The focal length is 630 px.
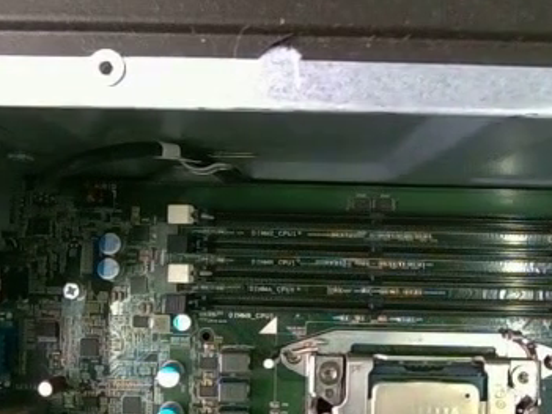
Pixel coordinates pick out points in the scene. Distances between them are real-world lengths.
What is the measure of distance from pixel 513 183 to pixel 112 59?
0.174 metres

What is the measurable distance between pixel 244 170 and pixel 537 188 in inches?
4.13

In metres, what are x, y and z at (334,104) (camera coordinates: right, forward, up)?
(0.008, 0.083, 0.013)

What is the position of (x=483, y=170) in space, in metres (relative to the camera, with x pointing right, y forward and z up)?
(0.066, 0.201, 0.011)

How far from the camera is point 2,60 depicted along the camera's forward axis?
0.269 feet

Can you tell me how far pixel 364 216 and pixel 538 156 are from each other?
0.068 m

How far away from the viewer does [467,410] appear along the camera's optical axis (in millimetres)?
218

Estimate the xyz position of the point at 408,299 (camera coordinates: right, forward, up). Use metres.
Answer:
(0.048, 0.227, -0.034)

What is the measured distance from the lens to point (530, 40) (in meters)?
0.083

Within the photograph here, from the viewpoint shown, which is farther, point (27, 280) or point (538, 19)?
point (27, 280)

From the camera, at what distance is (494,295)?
22.7 cm

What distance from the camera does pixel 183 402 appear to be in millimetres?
224

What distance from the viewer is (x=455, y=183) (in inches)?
8.74

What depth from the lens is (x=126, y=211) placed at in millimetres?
230

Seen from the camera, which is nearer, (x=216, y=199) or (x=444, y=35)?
(x=444, y=35)

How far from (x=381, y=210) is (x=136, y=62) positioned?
0.159m

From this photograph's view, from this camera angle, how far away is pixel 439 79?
0.083 meters

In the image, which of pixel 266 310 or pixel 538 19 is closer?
pixel 538 19

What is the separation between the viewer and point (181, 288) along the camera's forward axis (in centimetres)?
22.4

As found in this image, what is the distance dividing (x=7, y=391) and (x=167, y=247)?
0.081m

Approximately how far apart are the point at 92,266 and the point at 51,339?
0.031 meters
